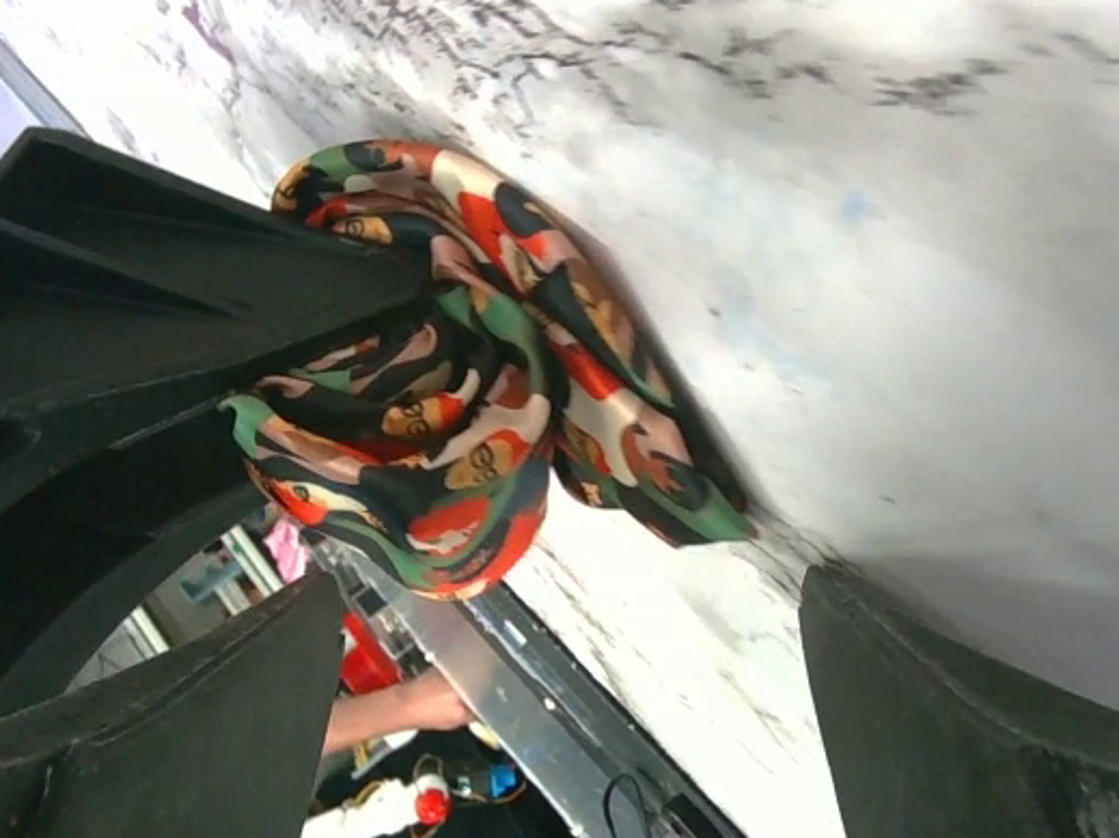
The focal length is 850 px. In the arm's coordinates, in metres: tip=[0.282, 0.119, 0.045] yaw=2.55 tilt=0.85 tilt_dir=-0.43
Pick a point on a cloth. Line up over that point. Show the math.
Cloth: at (412, 444)
Where the gripper would land: (664, 514)
Error right in the image: about -0.031 m
Error up in the image: about 0.019 m
Image right, in the arm's axes = (cos(yaw), sin(yaw)) = (cos(2.55), sin(2.55)) = (-0.830, 0.558)
Image up, in the arm's axes = (-sin(yaw), cos(yaw)) = (-0.558, -0.830)
Move = error right * image right + error up * image up = -0.031 * (-0.830, 0.558) + 0.019 * (-0.558, -0.830) = (0.015, -0.033) m
Target = tip + move = (0.282, 0.119) + (0.015, -0.033) = (0.297, 0.086) m
Distance to move = sqrt(0.015^2 + (-0.033)^2) = 0.036 m
Lined up before the move (within 0.02 m)? 0.036 >= 0.02, so no
